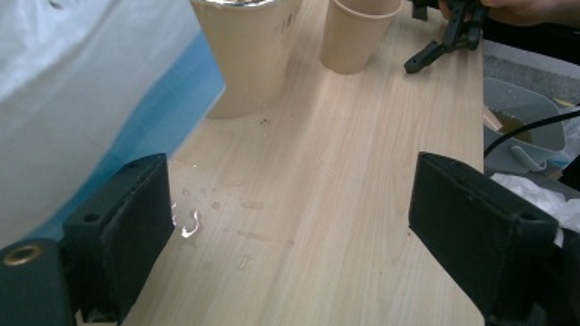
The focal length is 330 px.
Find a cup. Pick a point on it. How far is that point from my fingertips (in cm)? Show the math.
Where the fingertips would meet: at (287, 173), depth ≈ 11.4 cm
Cup: at (364, 0), depth ≈ 34.8 cm
Ahead = object depth − fingertip depth = 34.8 − 11.4 = 23.4 cm
Right of the fingertips ≈ 10.2 cm
Down from the fingertips ≈ -16.7 cm
Total distance = √(ahead² + right² + down²) = √(23.4² + 10.2² + (-16.7)²) = 30.5 cm
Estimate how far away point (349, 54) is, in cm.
34.6
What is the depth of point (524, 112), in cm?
86.8
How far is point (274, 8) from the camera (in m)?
0.224
